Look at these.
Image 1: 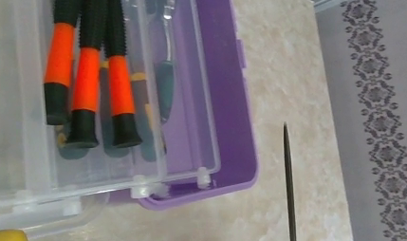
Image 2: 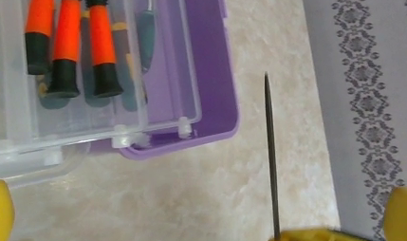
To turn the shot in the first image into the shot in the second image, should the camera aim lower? Yes.
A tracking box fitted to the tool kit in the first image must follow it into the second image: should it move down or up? Up.
